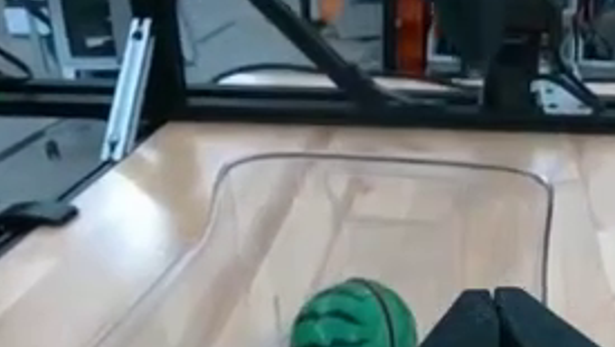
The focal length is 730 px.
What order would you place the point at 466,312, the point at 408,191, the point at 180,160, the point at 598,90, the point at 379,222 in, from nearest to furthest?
the point at 466,312, the point at 379,222, the point at 408,191, the point at 180,160, the point at 598,90

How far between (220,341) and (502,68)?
0.429 meters

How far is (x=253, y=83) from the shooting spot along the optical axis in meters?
0.882

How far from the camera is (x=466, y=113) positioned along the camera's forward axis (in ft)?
2.395

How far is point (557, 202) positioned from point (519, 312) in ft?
1.659

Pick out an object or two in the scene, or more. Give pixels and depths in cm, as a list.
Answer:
- tupperware (374, 175): 63.7 cm

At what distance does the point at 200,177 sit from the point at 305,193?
10.2 cm

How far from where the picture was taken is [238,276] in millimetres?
495

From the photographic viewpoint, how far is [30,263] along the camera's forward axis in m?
0.532

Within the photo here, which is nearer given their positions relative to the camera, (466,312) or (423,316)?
(466,312)

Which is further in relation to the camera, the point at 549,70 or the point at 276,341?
the point at 549,70

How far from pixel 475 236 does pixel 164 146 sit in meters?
0.340

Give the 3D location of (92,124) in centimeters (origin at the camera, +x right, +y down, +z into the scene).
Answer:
(-22.5, -5.2, 82.0)

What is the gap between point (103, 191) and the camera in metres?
0.641

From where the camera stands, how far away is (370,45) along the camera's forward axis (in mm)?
2897

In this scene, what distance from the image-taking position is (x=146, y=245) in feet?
1.788

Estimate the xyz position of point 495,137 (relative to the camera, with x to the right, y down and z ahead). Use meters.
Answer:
(0.188, -0.036, 0.706)

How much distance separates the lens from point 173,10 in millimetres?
776
